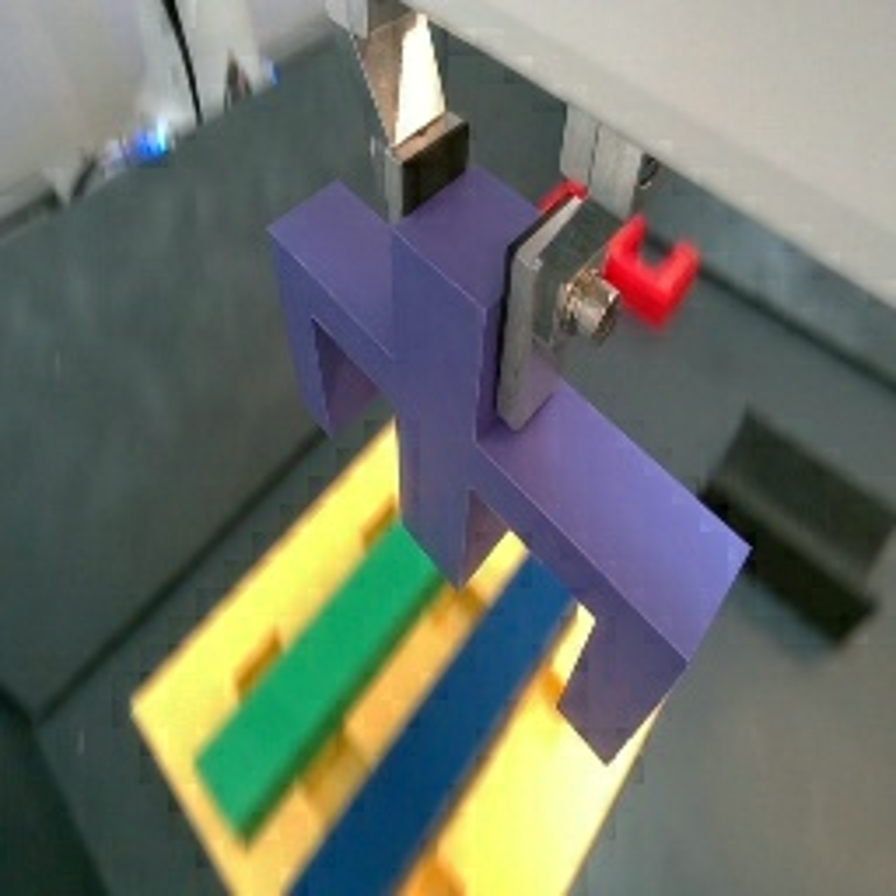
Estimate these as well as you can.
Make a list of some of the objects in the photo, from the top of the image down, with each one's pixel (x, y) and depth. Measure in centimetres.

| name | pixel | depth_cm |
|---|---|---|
| red plastic part | [652, 295] | 53.3 |
| black plastic part | [817, 540] | 42.6 |
| green bar | [274, 736] | 28.6 |
| blue bar | [435, 757] | 28.1 |
| yellow board | [537, 803] | 29.5 |

